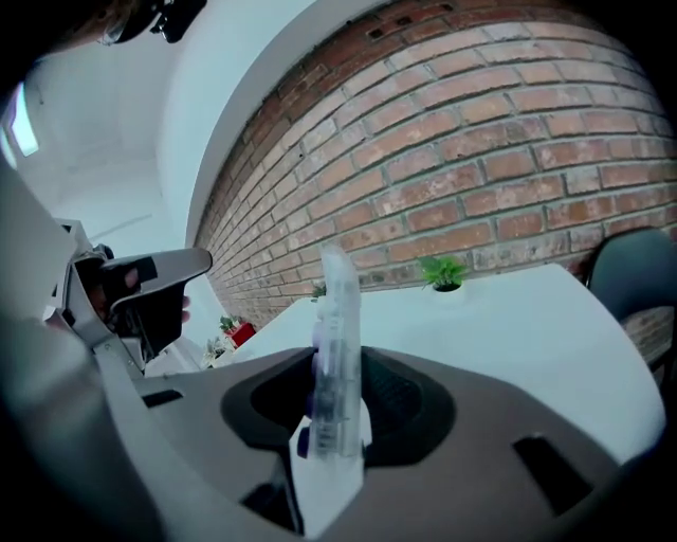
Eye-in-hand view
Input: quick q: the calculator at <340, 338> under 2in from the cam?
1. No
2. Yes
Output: 1. No
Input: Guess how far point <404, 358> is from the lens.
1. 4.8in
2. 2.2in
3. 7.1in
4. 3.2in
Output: 4. 3.2in
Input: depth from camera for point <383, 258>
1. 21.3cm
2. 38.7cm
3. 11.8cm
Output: 2. 38.7cm
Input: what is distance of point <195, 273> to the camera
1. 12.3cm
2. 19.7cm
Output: 1. 12.3cm
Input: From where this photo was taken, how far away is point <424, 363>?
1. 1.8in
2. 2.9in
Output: 2. 2.9in
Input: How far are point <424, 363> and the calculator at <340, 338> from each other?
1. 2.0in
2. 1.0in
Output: 1. 2.0in
